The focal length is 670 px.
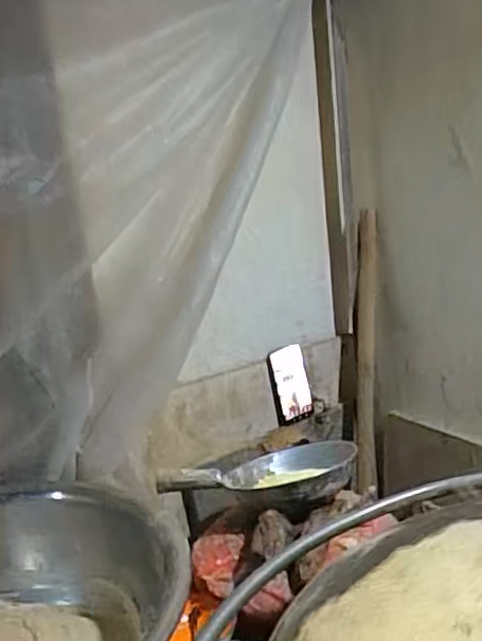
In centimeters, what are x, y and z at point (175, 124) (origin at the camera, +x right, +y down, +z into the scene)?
(-10.9, -33.0, 118.9)

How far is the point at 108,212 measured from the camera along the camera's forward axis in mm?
1160

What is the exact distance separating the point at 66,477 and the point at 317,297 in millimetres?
667

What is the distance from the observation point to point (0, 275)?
39.91 inches

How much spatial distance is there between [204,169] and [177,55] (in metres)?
0.184

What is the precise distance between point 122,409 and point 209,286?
258mm

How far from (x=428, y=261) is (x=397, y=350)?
201mm

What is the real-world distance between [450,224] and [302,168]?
0.327 metres

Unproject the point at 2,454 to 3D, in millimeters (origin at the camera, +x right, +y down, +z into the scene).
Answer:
(-380, 216, 1089)

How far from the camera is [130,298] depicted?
3.817 ft

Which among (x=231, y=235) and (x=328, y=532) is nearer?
(x=328, y=532)

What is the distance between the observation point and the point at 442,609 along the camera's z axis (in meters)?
0.591

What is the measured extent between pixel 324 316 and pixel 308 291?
0.222 feet

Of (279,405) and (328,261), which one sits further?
(328,261)

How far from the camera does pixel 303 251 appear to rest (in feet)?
4.810

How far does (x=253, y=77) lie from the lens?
1178mm

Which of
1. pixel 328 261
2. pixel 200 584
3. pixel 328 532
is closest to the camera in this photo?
pixel 328 532

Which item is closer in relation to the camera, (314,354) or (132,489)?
(132,489)

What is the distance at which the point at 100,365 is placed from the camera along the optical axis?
114.2cm

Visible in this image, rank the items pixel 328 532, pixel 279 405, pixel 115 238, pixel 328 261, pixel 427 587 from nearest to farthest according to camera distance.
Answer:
1. pixel 427 587
2. pixel 328 532
3. pixel 115 238
4. pixel 279 405
5. pixel 328 261

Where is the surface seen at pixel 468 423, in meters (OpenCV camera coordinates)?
(0.445, 0.201, 1.268)

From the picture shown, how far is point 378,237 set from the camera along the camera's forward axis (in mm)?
1469

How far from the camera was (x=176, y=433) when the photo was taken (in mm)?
1279
